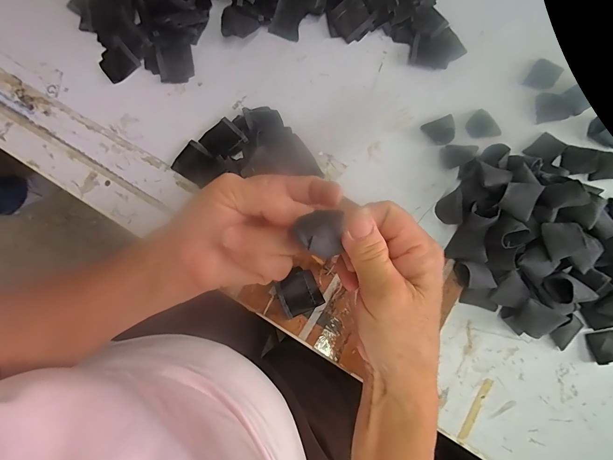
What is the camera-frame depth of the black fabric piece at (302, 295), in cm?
38.8
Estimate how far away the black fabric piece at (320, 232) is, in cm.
18.1
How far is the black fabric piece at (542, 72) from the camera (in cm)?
44.7
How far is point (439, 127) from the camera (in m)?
0.420
